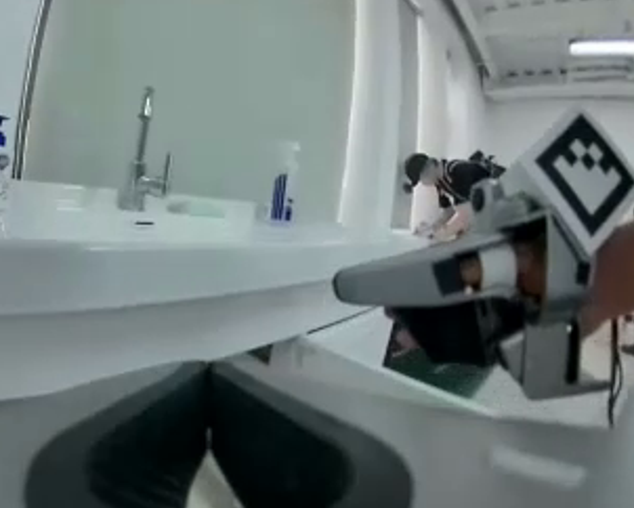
Work out how far pixel (383, 131) is from the tap seen at (139, 179). Answer in a sentence. The distance separating pixel (383, 131) and the tap seen at (139, 179) is roughly 1.378 m.
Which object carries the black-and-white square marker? the grey gripper device on the right
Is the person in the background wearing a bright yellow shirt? No, the person is wearing dark clothing.
Judging from the image, how far is pixel (225, 141) from pixel (437, 97)? Answer in a sentence. The segment joining pixel (225, 141) and pixel (437, 97) has a length of 2.254 m.
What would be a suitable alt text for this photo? A wrist-camera view of a white bathroom sink, with another gripper and a person in the background.
Is the distance from the camera to pixel (189, 282) greater than the distance to pixel (383, 131)? No.
